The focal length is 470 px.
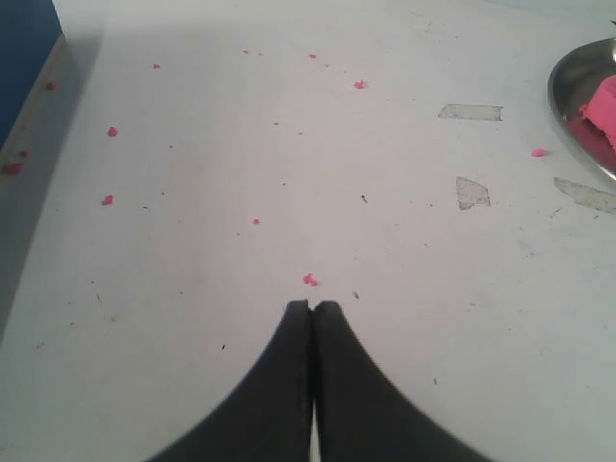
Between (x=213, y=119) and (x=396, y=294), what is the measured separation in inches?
7.65

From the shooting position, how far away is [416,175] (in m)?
0.317

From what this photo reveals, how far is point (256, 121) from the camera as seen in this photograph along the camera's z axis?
14.04 inches

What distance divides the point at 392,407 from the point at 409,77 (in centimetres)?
36.9

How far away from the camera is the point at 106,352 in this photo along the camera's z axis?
0.750ft

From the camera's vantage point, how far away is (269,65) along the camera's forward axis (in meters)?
0.414

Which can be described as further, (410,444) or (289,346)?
(289,346)

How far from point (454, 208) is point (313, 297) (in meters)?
0.111

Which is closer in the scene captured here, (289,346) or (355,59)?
(289,346)

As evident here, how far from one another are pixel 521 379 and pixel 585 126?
0.202 meters

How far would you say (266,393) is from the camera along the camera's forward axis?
0.077 m

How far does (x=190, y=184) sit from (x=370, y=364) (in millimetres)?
243

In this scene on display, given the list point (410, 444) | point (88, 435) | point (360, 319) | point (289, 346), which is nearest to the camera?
point (410, 444)

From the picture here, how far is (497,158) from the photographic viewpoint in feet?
1.084

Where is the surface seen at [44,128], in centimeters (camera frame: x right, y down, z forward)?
(-19.1, -5.9, 34.8)

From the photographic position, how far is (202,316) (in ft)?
0.795

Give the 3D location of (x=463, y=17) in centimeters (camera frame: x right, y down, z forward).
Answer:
(16.0, -19.5, 48.7)

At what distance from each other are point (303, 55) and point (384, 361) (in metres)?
0.295

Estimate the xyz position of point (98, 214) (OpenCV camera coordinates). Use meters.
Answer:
(-0.127, 0.003, 0.290)

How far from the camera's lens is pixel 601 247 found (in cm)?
27.6

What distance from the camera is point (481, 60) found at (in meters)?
0.426

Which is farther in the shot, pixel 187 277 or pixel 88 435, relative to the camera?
pixel 187 277

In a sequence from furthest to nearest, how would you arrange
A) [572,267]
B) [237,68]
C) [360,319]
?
[237,68] > [572,267] > [360,319]
